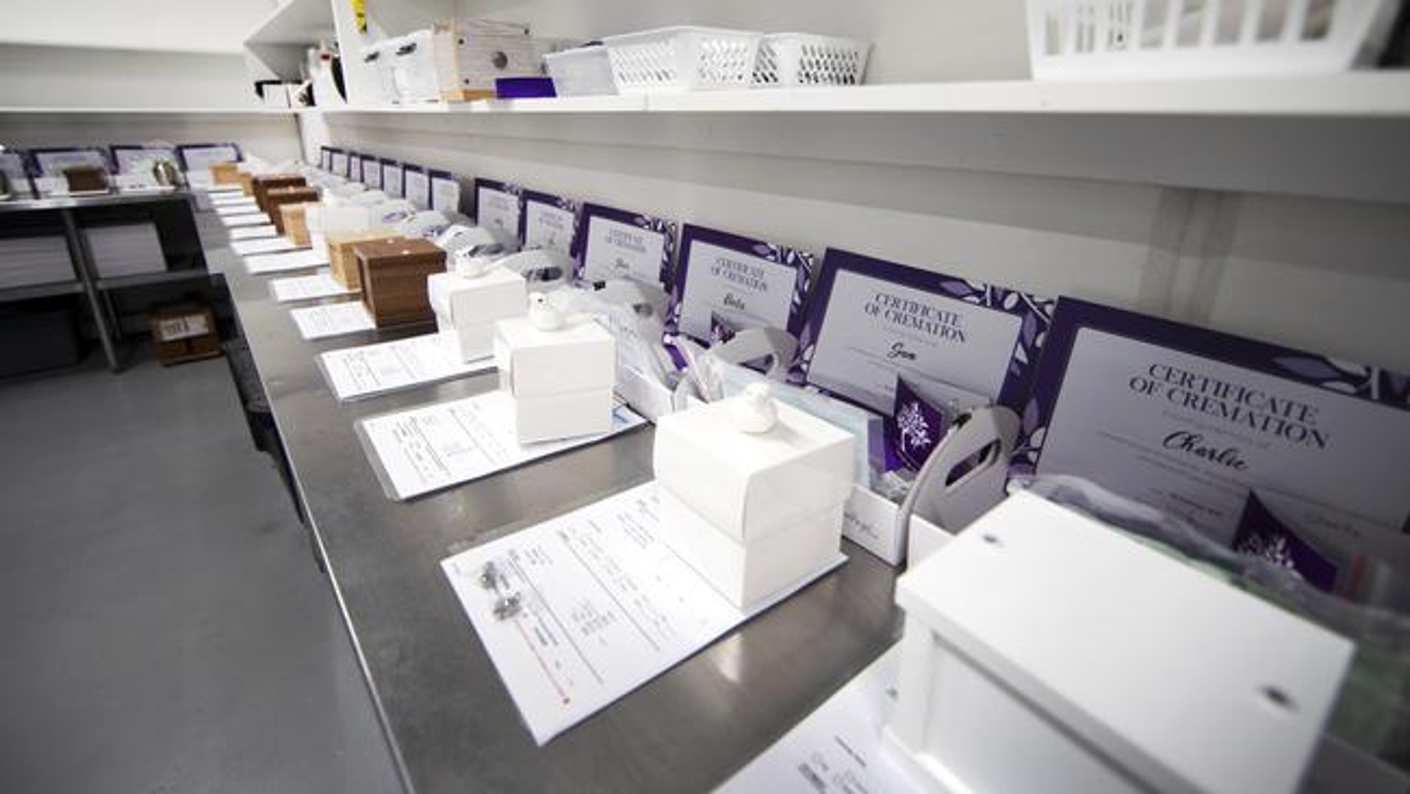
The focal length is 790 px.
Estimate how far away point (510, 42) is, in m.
0.995
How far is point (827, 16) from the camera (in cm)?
78.5
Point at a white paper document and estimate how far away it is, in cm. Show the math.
Position in the image: (588, 608)
Opposite edges: (476, 630), (840, 560)
Size in pixels = √((840 − 476)² + (630 − 560)²) = 371 px
True size ≈ 26.5 cm
Depth = focal length × true size ÷ size in pixels = 790 × 26.5 ÷ 371 = 56.4 cm
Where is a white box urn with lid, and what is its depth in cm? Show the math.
Position in the image: (751, 491)
Opposite edges: (714, 404), (790, 584)
Size in pixels = √((790 − 714)² + (584 − 404)²) = 195 px
True size ≈ 13.8 cm
Depth = focal length × true size ÷ size in pixels = 790 × 13.8 ÷ 195 = 55.9 cm
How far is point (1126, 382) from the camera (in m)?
0.604
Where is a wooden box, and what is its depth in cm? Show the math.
Position in the image: (398, 278)
Opposite edges: (398, 324), (400, 239)
Size in pixels = √((400 − 398)² + (324 − 239)²) = 85 px
True size ≈ 12.1 cm
Depth = focal length × true size ÷ size in pixels = 790 × 12.1 ÷ 85 = 112.5 cm
